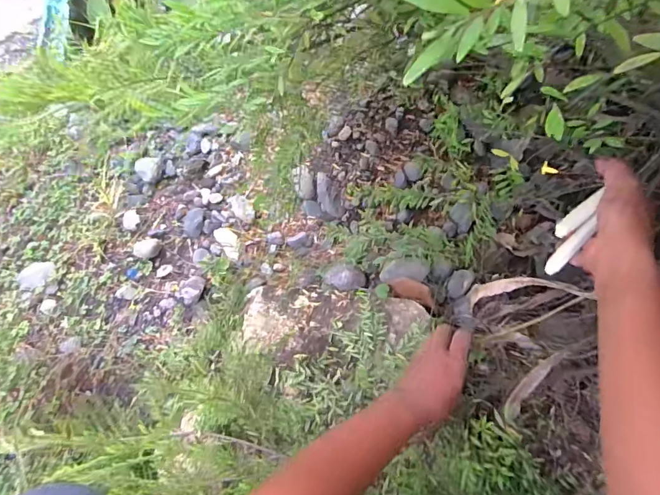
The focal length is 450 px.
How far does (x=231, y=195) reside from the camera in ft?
2.957

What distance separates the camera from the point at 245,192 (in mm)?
897

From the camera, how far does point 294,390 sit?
0.659 metres

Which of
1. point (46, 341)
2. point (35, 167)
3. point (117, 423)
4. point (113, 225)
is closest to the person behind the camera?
point (117, 423)

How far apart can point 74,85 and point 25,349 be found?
2.180 ft

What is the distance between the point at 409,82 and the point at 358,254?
343 mm

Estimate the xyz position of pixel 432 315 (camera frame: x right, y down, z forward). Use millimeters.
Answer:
(163, 108, 723)

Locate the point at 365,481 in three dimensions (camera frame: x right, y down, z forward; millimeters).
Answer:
(30, 197, 383)

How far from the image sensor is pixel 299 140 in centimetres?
88.1

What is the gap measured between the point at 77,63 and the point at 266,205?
2.061 feet

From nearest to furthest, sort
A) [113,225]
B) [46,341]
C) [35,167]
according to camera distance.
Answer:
[46,341], [113,225], [35,167]

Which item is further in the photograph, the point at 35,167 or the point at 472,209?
the point at 35,167

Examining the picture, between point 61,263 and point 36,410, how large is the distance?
274 millimetres

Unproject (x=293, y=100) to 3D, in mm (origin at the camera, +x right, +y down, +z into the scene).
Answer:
(-73, -293, 908)

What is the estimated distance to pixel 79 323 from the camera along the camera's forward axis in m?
0.767

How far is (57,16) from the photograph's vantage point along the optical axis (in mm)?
1106

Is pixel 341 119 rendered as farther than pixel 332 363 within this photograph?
Yes

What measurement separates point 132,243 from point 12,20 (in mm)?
1193

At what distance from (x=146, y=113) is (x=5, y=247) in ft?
1.298

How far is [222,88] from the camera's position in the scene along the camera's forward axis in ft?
3.245

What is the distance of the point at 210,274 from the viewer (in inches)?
31.41

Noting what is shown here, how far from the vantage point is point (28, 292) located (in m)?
0.793
